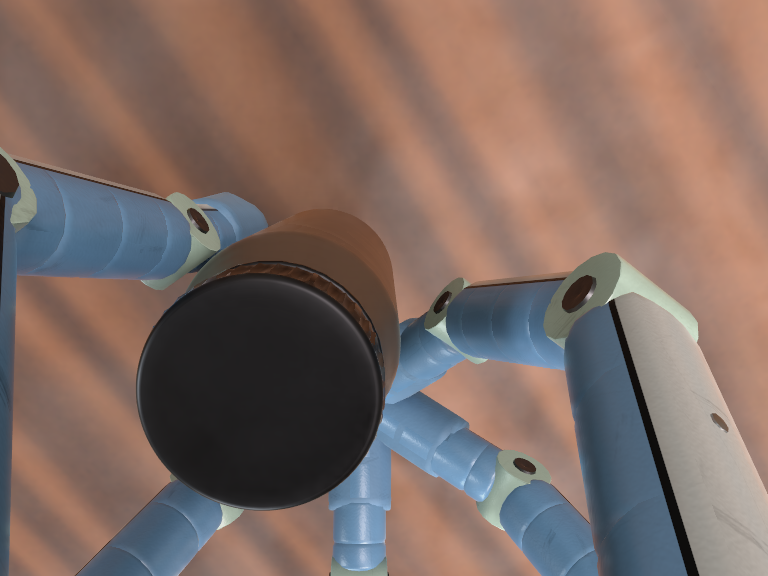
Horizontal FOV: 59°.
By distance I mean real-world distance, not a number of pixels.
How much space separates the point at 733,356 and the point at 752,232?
45mm

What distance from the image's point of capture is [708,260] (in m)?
0.23

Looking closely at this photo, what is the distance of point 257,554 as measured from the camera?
0.26 metres

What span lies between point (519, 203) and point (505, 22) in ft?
0.18

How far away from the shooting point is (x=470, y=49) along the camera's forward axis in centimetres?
20.2

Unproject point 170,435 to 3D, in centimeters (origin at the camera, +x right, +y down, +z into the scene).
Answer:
(-2.9, 2.0, 9.3)

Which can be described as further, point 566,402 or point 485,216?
point 566,402

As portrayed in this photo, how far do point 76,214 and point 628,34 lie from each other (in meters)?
0.17

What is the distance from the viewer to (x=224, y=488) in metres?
0.09

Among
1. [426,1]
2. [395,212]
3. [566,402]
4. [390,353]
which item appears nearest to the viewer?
[390,353]

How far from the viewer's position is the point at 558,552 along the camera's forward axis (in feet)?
0.42

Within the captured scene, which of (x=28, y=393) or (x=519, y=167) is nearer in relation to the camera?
(x=519, y=167)

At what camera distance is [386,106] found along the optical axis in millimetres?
207

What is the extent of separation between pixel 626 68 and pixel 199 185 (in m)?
0.14

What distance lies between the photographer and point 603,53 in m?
0.20

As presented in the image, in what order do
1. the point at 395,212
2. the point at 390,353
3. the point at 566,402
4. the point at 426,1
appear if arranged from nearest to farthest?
the point at 390,353 < the point at 426,1 < the point at 395,212 < the point at 566,402

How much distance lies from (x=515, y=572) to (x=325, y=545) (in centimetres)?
7.5

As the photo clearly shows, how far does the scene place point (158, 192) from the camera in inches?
8.39

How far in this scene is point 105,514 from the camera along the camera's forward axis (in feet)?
0.83

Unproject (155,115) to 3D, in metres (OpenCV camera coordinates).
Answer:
(-0.069, -0.052, 0.206)

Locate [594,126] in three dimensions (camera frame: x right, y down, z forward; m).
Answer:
(0.065, -0.050, 0.210)

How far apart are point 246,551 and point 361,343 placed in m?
0.20

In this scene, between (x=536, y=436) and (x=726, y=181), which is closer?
(x=726, y=181)
